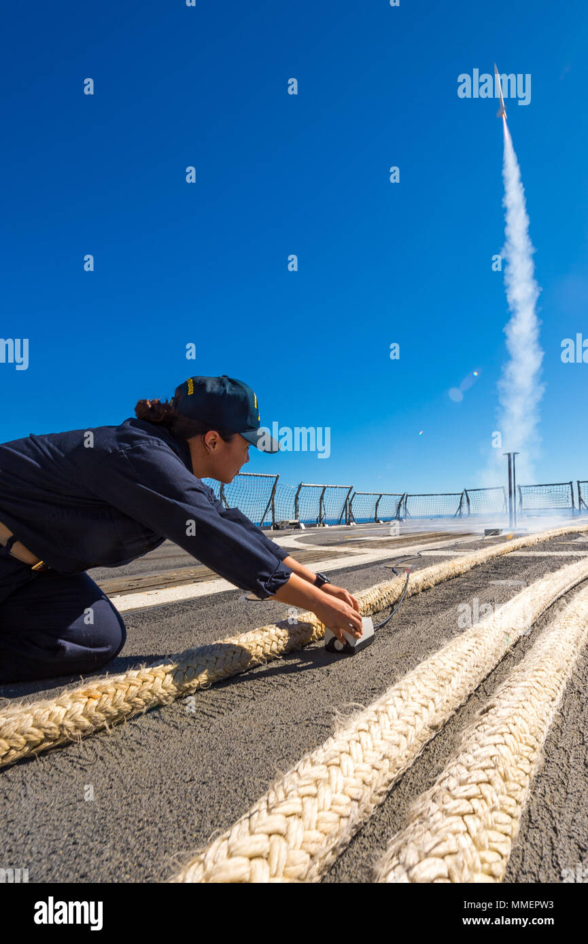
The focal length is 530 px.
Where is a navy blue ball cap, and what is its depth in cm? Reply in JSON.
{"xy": [224, 408], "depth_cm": 121.4}
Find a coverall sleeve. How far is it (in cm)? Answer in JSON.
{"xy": [186, 515], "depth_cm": 104.4}
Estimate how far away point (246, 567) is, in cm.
107.6
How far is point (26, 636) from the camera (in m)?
1.163
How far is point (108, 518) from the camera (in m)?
1.130
